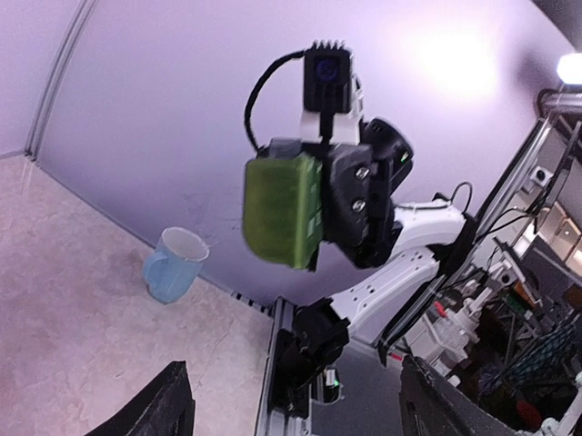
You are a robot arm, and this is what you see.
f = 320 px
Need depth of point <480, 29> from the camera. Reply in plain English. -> Roughly 0.510 meters from the viewpoint.
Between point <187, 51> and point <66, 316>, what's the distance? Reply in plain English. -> Somewhere around 0.523 meters.
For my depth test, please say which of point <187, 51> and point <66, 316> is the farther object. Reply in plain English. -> Point <187, 51> is the more distant one.
